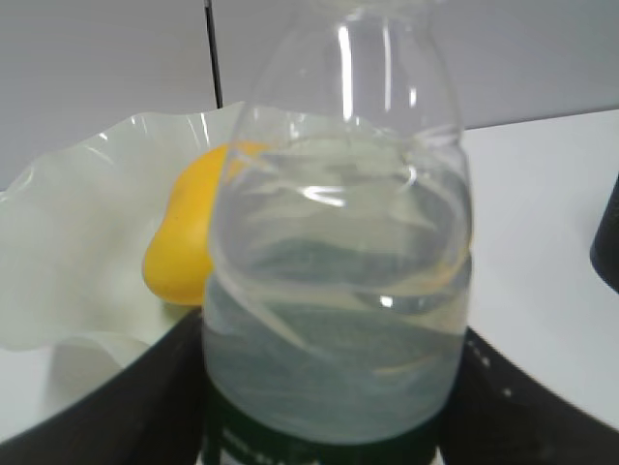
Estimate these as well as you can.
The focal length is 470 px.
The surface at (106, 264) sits 24.5 centimeters from the camera.
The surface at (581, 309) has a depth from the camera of 22.8 centimeters.
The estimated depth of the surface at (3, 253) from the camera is 18.8 centimeters.
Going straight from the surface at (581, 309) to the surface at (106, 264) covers 23.4 centimeters.
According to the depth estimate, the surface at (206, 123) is 29.6 centimeters from the camera.
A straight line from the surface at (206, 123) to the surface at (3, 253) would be 14.1 centimeters long.
